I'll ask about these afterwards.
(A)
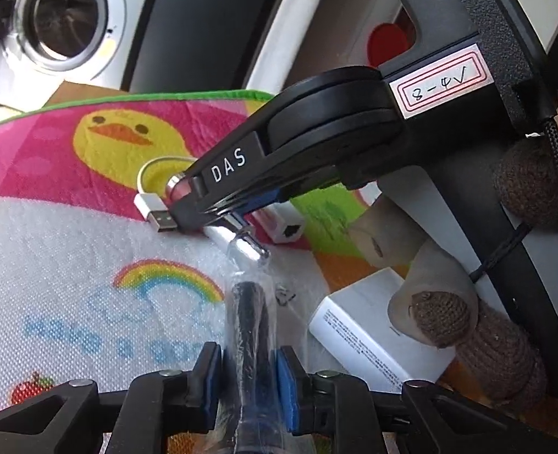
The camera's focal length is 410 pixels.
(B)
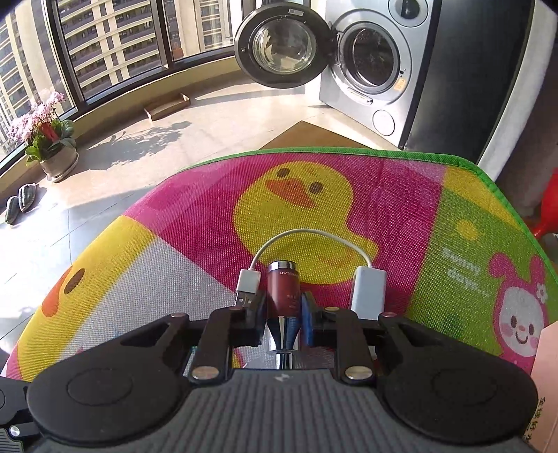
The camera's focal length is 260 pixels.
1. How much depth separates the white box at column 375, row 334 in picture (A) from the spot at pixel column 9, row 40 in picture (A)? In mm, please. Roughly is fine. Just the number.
911
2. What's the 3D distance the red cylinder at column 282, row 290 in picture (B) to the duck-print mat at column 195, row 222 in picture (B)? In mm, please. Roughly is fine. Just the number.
112
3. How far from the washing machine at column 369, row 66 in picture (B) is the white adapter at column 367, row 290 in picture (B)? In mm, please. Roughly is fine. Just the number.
1330
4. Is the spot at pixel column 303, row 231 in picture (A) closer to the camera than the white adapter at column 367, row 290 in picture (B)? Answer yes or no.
No.
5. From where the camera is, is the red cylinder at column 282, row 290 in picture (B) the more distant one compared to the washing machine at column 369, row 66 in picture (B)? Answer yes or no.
No.
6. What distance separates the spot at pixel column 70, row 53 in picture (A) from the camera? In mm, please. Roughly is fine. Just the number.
1201
